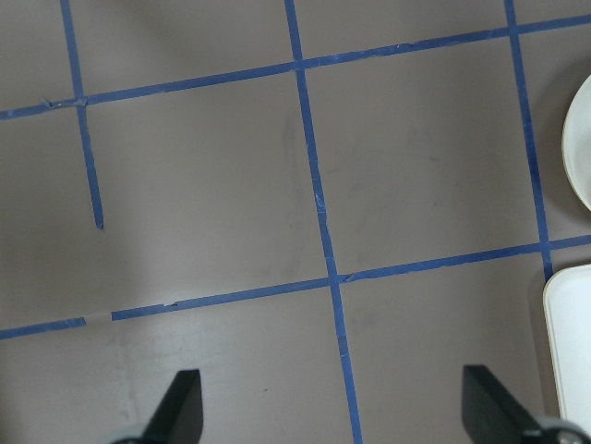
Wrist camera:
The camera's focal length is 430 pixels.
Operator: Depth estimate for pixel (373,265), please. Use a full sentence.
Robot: Along the camera's viewing axis, pixel (373,265) is 475 millimeters out.
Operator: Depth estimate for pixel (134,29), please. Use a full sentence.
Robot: Along the camera's viewing axis, pixel (134,29) is 465 millimeters out.
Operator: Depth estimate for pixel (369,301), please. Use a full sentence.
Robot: Along the camera's viewing axis, pixel (369,301) is 477 millimeters out.
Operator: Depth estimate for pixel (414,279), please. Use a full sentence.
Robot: Along the camera's viewing axis, pixel (414,279) is 476 millimeters out.
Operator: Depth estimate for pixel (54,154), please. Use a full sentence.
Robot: Along the camera's viewing axis, pixel (54,154) is 471 millimeters out.
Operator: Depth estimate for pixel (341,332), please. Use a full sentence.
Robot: Along the camera's viewing axis, pixel (341,332) is 478 millimeters out.
